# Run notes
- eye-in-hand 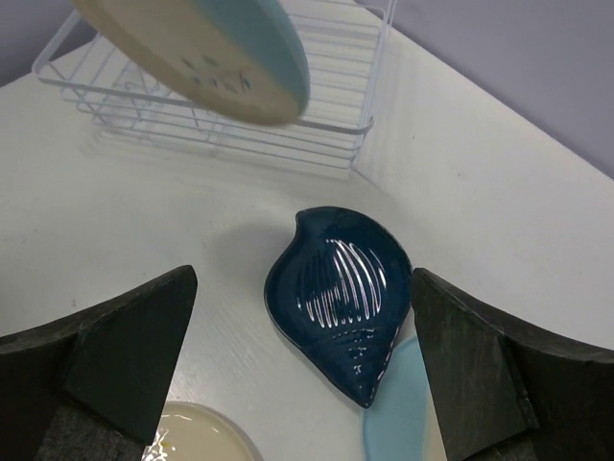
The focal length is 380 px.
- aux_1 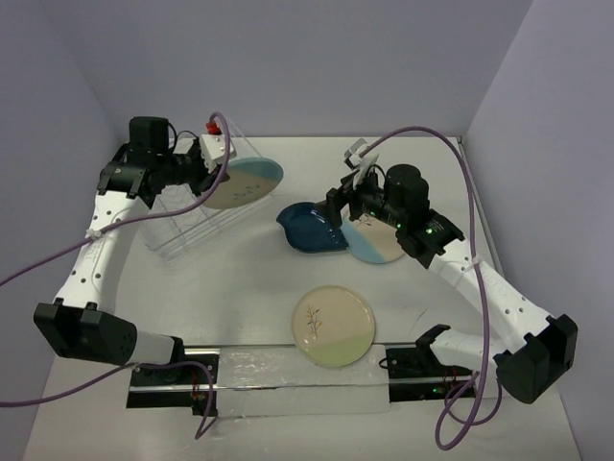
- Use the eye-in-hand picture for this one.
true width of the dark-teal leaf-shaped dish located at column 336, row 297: 14.8 centimeters
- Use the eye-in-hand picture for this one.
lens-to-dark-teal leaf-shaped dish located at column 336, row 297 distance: 40.0 centimeters
